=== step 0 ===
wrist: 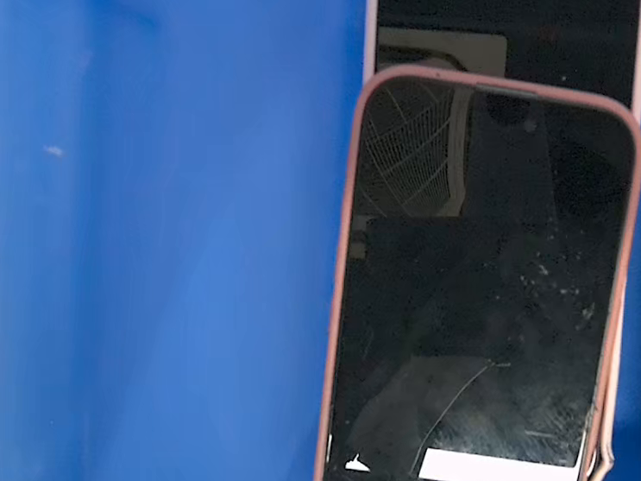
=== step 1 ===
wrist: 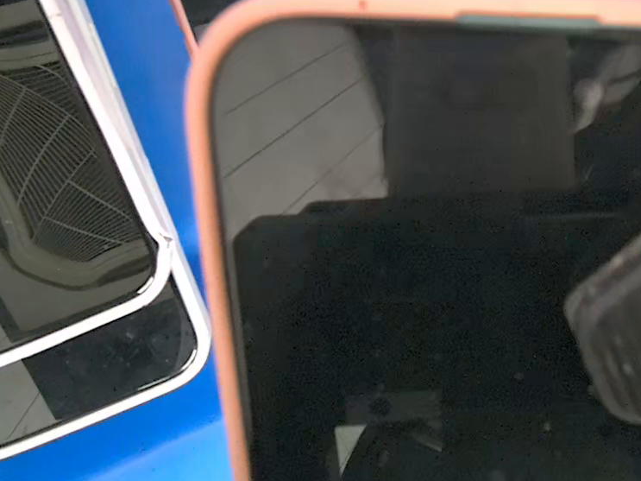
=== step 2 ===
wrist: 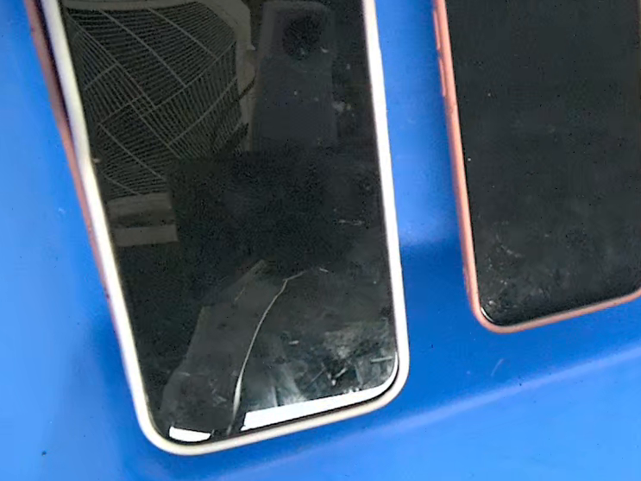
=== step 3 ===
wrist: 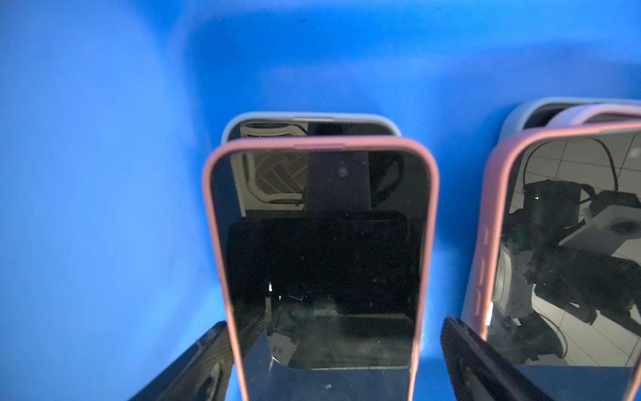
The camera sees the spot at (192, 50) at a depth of 8.9 cm.
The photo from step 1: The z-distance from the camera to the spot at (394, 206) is 7.4 cm.
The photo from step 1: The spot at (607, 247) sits 6.9 cm from the camera.
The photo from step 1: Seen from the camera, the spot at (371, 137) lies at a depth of 7.0 cm.
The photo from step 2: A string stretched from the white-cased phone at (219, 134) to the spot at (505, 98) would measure 8.7 cm.
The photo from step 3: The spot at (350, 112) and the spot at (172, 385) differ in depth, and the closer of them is the spot at (172, 385).
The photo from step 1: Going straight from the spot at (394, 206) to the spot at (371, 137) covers 0.9 cm.
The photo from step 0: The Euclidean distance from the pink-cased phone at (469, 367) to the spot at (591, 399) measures 3.3 cm.
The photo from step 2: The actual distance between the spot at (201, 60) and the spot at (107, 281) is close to 5.9 cm.
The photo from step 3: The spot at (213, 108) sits 9.5 cm from the camera.
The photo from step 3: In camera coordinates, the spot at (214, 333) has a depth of 8.5 cm.
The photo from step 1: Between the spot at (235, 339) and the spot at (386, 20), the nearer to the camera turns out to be the spot at (386, 20).
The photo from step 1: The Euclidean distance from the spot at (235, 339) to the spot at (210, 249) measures 1.2 cm.
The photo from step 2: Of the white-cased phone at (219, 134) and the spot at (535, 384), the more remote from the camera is the spot at (535, 384).
